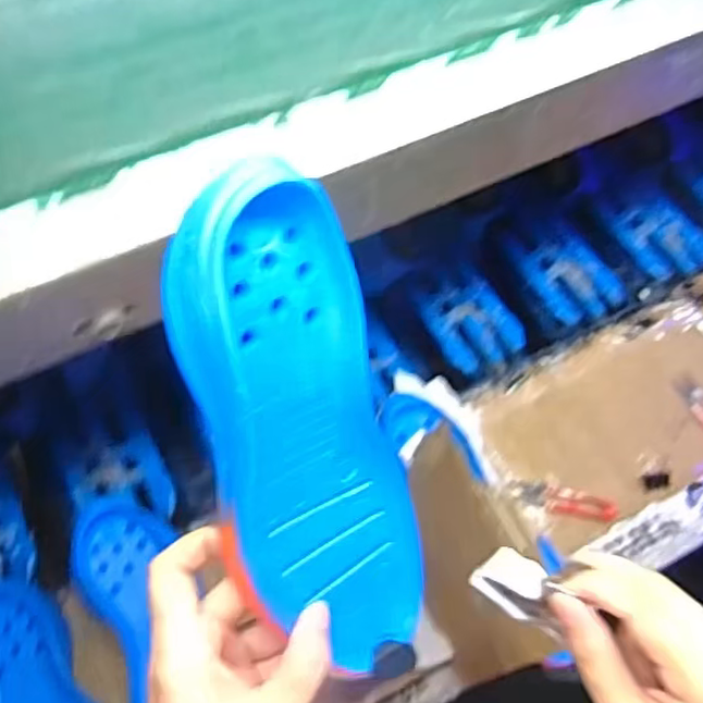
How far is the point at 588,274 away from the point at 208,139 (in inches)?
23.21

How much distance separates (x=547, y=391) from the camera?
2.347 feet

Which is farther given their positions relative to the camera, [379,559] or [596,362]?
[596,362]

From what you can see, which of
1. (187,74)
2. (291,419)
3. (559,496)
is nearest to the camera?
(291,419)

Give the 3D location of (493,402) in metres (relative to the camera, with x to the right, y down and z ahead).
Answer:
(0.146, 0.052, 0.722)

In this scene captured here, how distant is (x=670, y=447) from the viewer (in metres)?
0.696

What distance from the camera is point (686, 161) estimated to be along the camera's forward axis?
914 millimetres

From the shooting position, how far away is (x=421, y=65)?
40.9 centimetres

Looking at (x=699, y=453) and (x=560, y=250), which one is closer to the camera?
(x=699, y=453)

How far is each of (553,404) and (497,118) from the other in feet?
1.233

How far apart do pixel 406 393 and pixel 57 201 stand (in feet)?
1.230

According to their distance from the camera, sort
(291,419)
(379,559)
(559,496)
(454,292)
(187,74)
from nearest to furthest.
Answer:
(291,419)
(379,559)
(187,74)
(559,496)
(454,292)

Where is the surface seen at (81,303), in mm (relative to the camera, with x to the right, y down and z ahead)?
(-139, -25, 360)

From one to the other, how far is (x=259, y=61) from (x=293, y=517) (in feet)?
0.852

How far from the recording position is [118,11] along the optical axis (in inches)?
16.60

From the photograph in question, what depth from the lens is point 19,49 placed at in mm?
403

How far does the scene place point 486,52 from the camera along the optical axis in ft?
1.374

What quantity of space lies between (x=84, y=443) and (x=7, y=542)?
0.382 ft

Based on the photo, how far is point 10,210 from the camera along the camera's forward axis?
1.139 feet

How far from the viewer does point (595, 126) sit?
46.5 centimetres

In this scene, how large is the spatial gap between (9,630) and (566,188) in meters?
0.746

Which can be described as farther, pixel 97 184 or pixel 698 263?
pixel 698 263

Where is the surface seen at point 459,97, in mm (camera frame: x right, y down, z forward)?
(62, -145, 400)
